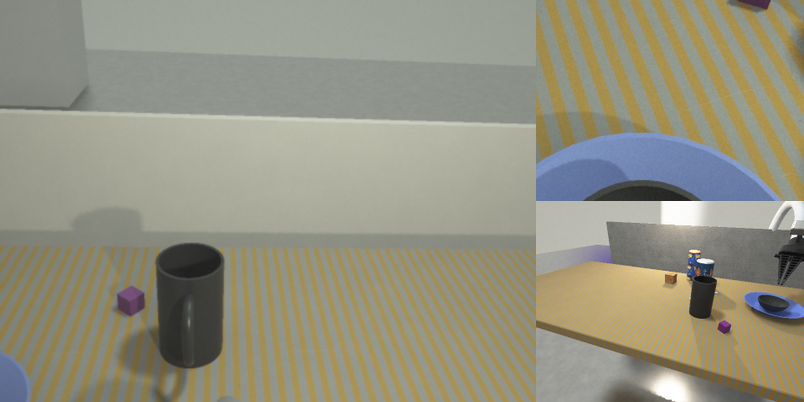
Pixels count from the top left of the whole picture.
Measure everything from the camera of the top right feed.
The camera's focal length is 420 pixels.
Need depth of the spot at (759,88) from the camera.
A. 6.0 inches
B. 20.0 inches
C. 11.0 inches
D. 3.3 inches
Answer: C
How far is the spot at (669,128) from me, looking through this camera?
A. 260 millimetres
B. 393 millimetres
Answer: A
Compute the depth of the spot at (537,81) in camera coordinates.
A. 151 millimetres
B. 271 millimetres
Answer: B
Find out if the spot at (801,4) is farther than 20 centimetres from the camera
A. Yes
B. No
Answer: A
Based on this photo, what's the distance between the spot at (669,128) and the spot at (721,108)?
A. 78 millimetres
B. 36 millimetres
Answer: B
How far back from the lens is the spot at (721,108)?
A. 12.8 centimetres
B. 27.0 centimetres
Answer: B
